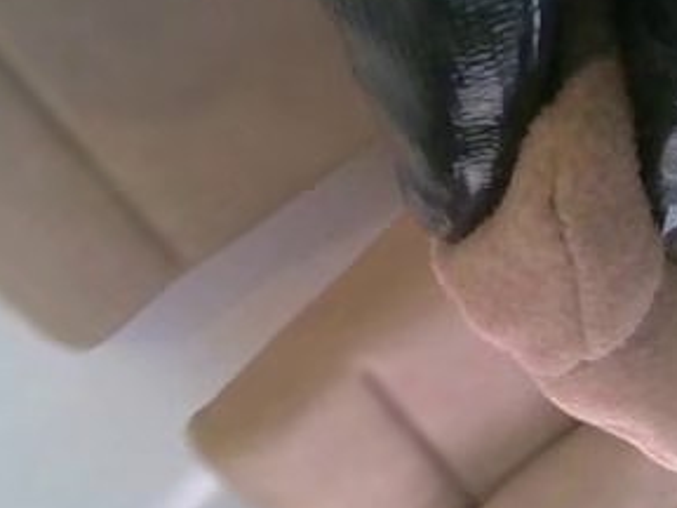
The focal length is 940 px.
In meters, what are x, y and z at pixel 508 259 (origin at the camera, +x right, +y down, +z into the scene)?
(0.014, 0.000, 0.077)

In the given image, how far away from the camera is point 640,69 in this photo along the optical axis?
67 mm

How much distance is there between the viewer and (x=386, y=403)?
105.1cm

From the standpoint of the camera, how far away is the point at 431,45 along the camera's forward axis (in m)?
0.062

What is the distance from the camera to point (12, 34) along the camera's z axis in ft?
3.503

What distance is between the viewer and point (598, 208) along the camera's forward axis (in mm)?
70

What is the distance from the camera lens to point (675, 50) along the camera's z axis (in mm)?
63

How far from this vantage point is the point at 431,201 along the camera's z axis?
7.9 cm

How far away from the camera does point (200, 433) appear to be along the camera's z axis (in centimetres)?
104.2

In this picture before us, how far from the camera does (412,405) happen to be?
105.9cm

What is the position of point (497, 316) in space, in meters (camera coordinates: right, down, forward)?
(0.015, 0.006, 0.086)
